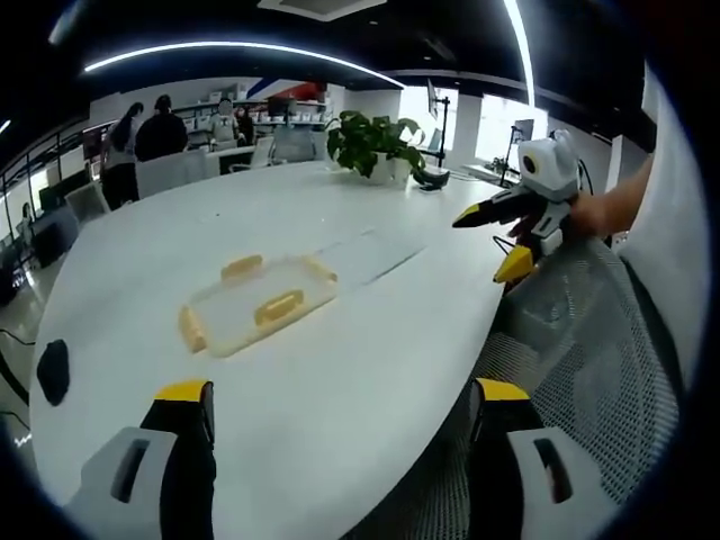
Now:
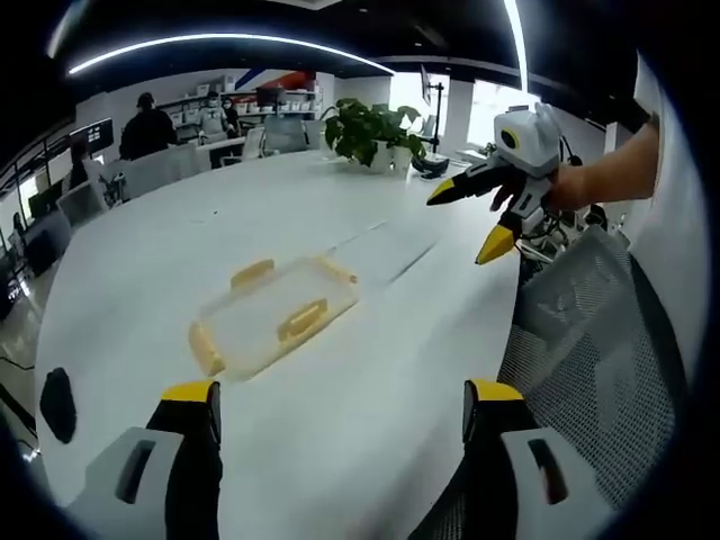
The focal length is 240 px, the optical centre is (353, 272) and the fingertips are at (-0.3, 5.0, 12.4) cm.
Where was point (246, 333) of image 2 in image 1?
[230, 318]
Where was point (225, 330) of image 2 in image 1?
[211, 314]
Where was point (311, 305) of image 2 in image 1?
[287, 294]
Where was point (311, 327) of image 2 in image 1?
[286, 315]
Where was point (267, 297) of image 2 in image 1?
[252, 288]
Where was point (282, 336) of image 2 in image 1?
[259, 320]
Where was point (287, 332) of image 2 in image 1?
[263, 316]
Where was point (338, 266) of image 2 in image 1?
[321, 265]
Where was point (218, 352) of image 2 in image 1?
[201, 331]
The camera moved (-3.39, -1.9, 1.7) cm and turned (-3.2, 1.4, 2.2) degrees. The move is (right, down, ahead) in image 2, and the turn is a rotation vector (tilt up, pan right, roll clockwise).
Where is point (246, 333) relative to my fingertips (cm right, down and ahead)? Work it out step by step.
Match in image 1: (230, 318)
Lens distortion: large, but it mostly cancels out here
With the camera's turn undone = (230, 318) rotated by (3.2, -1.4, -2.2) degrees = (225, 310)
Disparity in y = 310 - 333 = -23 px
Pixels from centre = 310 - 272 = 38 px
Depth = (focal length * move down - pixels from centre * move ahead) / disparity = (240 * (-1.9) - 38 * 1.7) / (-23) = (-456 - 64.6) / (-23) = -520.6 / (-23) = 22.6 cm
Right of the camera: about -11.2 cm
Down from the camera: about 6.4 cm
Offset = (right, down, depth) - fingertips = (-11.2, 6.4, 22.6) - (-0.3, 5.0, 12.4) = (-10.9, 1.4, 10.2) cm
Would the fingertips close on that exact spot? no
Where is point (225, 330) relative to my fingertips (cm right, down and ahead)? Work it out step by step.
Match in image 1: (211, 314)
Lens distortion: large, but it mostly cancels out here
With the camera's turn undone = (211, 314) rotated by (3.2, -1.4, -2.2) degrees = (206, 306)
Disparity in y = 306 - 330 = -24 px
Pixels from centre = 306 - 272 = 34 px
Depth = (focal length * move down - pixels from centre * move ahead) / disparity = (240 * (-1.9) - 34 * 1.7) / (-24) = (-456 - 57.8) / (-24) = -513.8 / (-24) = 21.4 cm
Right of the camera: about -13.1 cm
Down from the camera: about 5.9 cm
Offset = (right, down, depth) - fingertips = (-13.1, 5.9, 21.4) - (-0.3, 5.0, 12.4) = (-12.8, 0.9, 9.0) cm
Would the fingertips close on that exact spot? no
